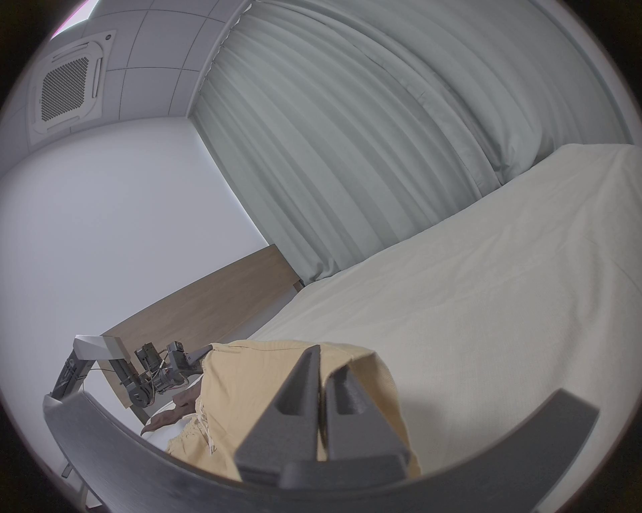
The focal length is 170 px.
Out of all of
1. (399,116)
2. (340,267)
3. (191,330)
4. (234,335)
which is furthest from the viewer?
(340,267)

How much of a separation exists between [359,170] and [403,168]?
0.240 metres

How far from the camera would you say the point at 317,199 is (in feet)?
3.752

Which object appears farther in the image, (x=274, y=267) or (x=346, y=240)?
(x=274, y=267)

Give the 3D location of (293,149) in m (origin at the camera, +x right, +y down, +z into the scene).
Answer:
(-0.176, -0.714, 1.029)

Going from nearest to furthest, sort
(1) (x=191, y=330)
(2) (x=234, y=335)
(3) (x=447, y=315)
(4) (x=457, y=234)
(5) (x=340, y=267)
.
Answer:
(3) (x=447, y=315), (4) (x=457, y=234), (1) (x=191, y=330), (2) (x=234, y=335), (5) (x=340, y=267)

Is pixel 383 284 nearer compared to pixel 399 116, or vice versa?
pixel 383 284

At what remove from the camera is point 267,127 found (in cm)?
106.2

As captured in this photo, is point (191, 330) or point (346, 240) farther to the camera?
point (346, 240)

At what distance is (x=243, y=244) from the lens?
1372 millimetres

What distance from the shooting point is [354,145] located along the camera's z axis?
2.822ft

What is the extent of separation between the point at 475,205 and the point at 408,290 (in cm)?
59.8

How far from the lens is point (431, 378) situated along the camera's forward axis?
16.6 cm

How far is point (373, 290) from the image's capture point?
1.865 feet

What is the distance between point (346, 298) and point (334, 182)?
716mm

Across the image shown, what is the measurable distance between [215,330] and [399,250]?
1125mm

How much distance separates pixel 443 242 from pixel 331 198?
0.711m

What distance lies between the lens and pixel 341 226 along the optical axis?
112.5cm

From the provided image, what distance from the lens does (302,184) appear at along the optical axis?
1.165 metres

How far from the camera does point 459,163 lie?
62.5 cm

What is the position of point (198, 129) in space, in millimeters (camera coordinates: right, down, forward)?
(-1358, -1434, 1406)

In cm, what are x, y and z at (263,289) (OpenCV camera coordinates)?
(-42.2, 23.5, 124.7)

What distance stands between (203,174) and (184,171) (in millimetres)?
186
